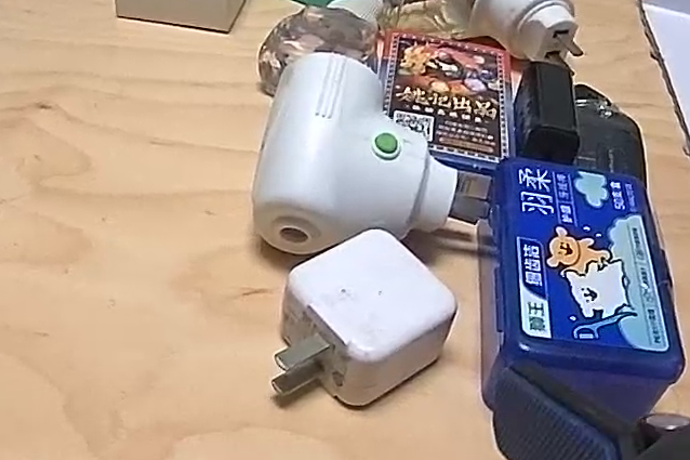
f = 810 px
Find a small black block. Give the pixel, then the depth in centimetres.
=> (548, 107), 29.1 centimeters
Quick check: width of the white charger at (370, 318)? Answer in a sentence.
=> It's about 5.0 centimeters across.
Where in the image do you see a card pack, and how far from the camera (in centimetres)?
=> (446, 96), 31.8 centimeters
